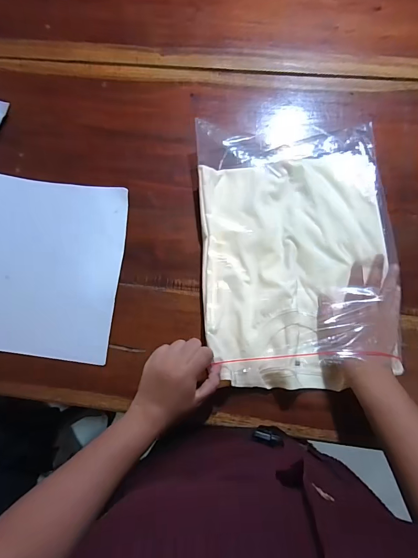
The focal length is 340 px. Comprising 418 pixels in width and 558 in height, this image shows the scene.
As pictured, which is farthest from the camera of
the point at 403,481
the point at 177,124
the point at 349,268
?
the point at 177,124

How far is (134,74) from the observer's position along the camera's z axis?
0.59m

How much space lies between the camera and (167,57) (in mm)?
590

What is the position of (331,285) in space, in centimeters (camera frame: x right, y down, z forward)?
(18.2, 1.0, 50.8)

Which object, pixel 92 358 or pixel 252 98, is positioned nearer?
pixel 92 358

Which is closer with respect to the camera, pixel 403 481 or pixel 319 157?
pixel 403 481

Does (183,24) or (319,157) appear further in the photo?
(183,24)

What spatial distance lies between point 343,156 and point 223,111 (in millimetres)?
210

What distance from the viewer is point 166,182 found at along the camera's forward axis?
565 mm

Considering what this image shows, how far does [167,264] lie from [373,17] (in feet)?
1.80

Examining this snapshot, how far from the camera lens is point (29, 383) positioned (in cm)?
52.7

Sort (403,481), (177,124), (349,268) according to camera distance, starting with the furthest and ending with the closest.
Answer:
(177,124)
(349,268)
(403,481)

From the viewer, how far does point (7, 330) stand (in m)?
0.53

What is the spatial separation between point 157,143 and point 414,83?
0.43 meters

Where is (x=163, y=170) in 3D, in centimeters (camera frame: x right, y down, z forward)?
(-7.6, -18.1, 56.8)

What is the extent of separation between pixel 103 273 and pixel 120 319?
0.08 metres

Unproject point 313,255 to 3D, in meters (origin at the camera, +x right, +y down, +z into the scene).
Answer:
(0.158, -0.035, 0.518)

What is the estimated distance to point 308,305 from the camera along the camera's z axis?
0.51m

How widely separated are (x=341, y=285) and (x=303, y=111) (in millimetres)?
293

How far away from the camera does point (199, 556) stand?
0.18 meters

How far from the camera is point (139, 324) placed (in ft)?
1.71

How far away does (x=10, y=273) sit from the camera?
53.6 cm

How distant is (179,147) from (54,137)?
0.718ft
